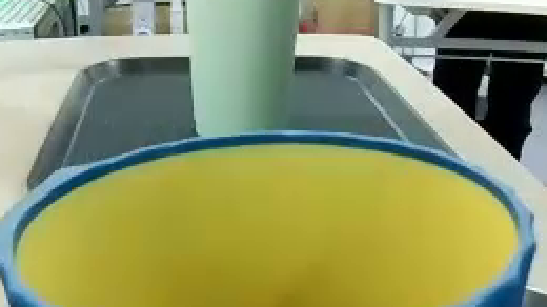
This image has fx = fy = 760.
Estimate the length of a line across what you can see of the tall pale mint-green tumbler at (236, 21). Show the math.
Actual size ≈ 7.3 cm
Endpoints: (188, 21), (297, 21)
Size in pixels = 297 − 188 = 109 px
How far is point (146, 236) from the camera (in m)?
0.123
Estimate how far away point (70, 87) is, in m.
0.658
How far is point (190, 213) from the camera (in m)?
0.127
